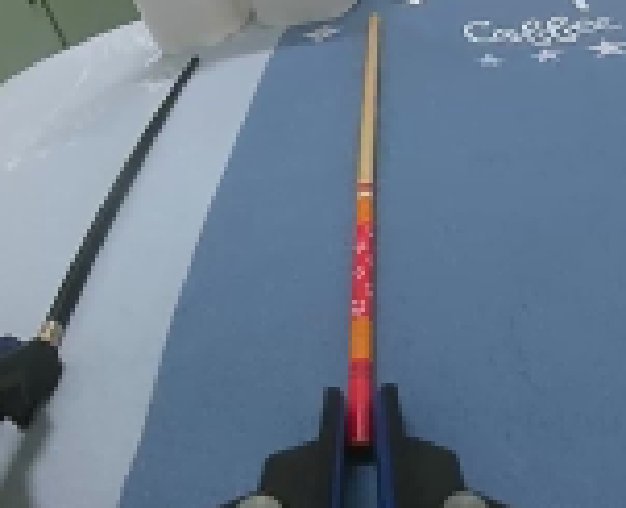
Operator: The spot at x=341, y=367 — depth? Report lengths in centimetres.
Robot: 13.6
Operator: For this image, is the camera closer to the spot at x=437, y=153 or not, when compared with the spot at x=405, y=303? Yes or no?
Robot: No
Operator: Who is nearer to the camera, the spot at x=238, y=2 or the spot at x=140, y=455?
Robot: spot at x=140, y=455
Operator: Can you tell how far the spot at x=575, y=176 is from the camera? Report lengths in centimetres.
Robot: 15.7
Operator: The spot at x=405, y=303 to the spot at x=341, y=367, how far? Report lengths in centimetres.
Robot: 2.5
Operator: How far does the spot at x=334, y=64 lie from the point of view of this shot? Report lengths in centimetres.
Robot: 25.7
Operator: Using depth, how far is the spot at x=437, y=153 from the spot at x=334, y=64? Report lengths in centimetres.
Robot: 9.9
